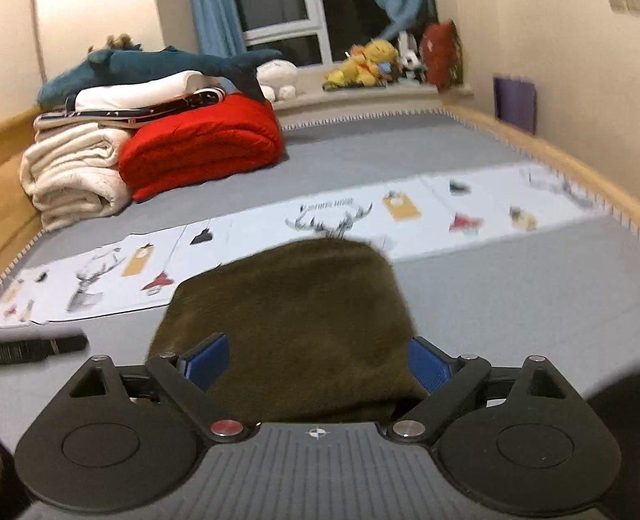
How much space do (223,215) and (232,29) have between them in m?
1.735

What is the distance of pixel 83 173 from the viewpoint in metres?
0.879

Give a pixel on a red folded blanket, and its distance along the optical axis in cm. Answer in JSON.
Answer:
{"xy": [202, 146], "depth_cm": 90.7}

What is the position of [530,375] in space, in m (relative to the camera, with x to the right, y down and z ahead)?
(0.063, 0.034, 0.071)

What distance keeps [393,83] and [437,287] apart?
55.90 inches

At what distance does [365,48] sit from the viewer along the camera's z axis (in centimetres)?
140.2

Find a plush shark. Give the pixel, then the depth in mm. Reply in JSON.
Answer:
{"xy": [148, 68], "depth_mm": 908}

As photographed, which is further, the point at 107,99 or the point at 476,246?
the point at 107,99

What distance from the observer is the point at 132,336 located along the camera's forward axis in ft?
1.446

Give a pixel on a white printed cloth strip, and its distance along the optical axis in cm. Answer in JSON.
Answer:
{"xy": [404, 212], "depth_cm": 61.6}

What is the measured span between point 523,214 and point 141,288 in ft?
2.652

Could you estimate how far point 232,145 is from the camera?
0.919m

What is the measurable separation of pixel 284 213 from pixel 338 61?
1.915 meters

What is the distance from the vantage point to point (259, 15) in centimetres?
172.3

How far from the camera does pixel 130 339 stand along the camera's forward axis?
438 millimetres

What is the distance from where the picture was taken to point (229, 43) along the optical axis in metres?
1.640

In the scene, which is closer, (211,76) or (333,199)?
(333,199)

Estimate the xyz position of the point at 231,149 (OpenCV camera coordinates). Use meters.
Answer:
(-0.288, -0.361, 0.928)

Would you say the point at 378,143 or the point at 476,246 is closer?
the point at 476,246

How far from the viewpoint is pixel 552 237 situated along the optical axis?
18.45 inches

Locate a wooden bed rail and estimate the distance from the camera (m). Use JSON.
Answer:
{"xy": [569, 167], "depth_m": 0.622}
